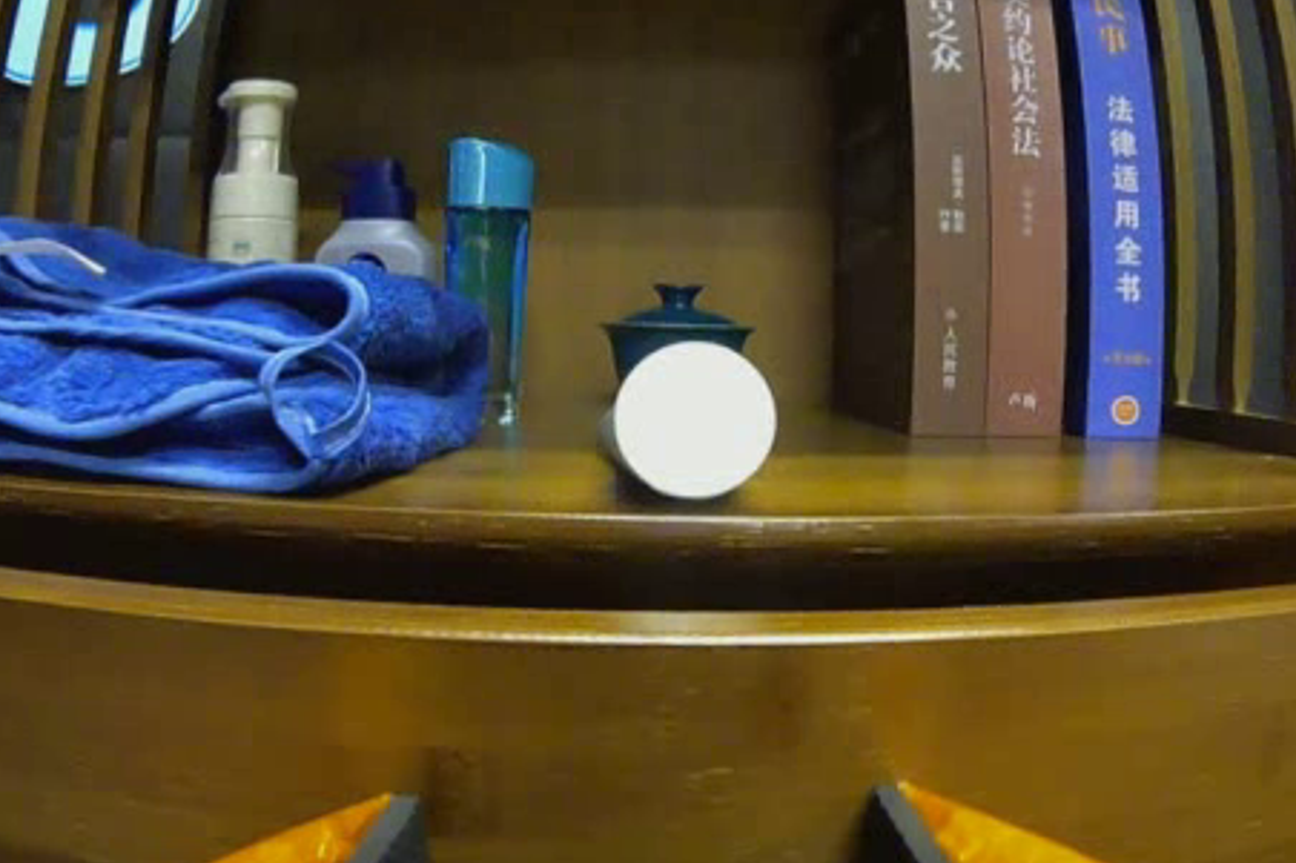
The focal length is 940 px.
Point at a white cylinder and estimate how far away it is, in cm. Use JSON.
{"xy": [689, 420], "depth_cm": 20.9}
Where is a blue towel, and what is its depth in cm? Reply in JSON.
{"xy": [116, 362], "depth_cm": 20.9}
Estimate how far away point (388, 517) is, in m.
0.199
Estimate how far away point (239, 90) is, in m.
0.387
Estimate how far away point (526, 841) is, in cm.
13.7
